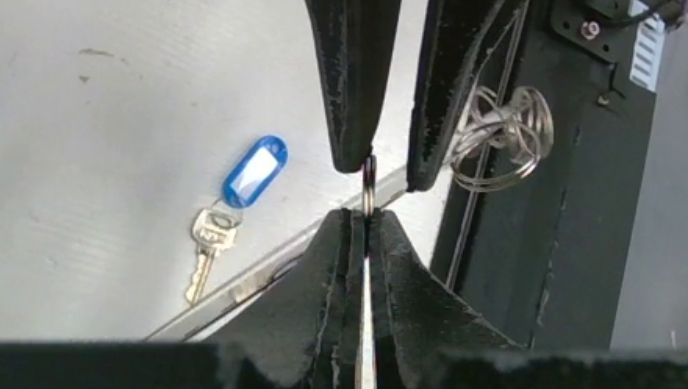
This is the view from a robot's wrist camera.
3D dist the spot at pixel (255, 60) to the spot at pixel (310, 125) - 5 cm
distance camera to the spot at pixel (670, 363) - 3 cm
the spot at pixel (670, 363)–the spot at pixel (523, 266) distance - 44 cm
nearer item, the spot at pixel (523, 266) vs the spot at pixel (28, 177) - The spot at pixel (28, 177)
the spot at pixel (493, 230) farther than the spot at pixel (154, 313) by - 8 cm
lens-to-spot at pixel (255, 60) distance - 41 cm
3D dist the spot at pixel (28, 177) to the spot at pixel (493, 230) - 28 cm
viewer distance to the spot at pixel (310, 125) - 41 cm
